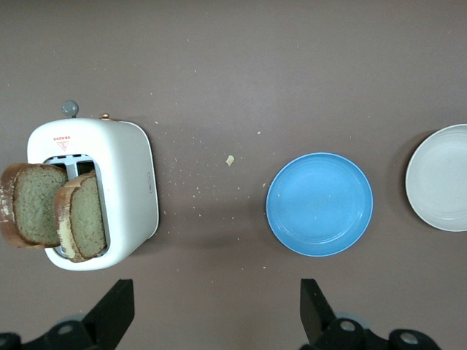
[INFO] tool-frame planar fingertip move to the bread: left by 23.7cm, up by 1.4cm
[INFO] the toaster from gripper fingertips: 29.7cm
[INFO] fingertips → the blue plate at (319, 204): 42.0cm
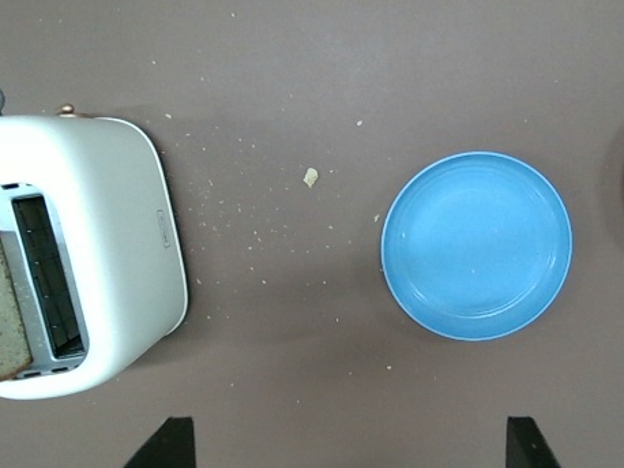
[INFO] tool-frame planar fingertip move to the white toaster: left by 20.9cm, up by 3.2cm
[INFO] the blue plate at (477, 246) from gripper fingertips: 41.9cm
